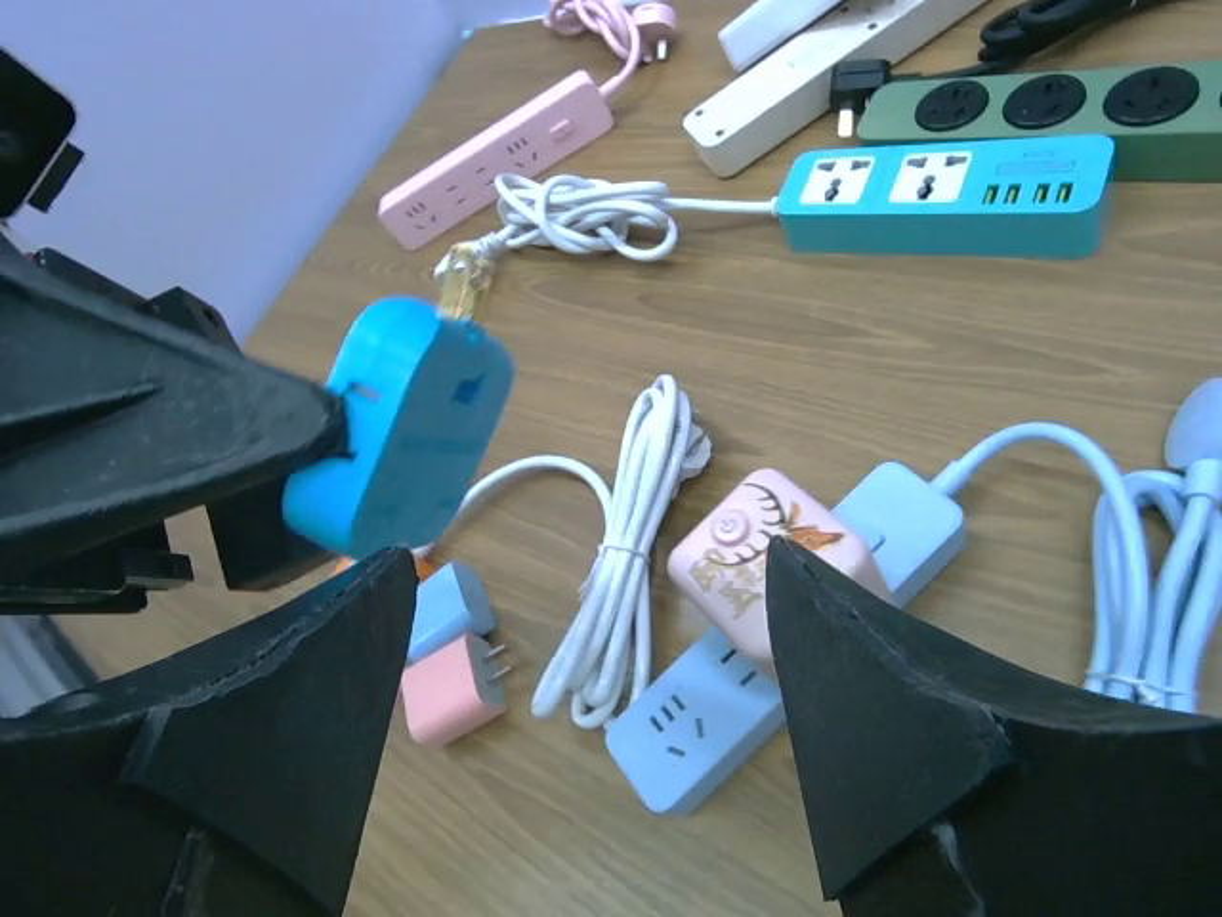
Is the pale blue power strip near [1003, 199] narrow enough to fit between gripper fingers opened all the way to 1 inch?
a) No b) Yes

a)

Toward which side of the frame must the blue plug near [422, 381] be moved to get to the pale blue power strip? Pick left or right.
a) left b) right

b)

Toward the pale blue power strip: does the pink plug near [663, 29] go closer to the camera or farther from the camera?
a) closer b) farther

a)

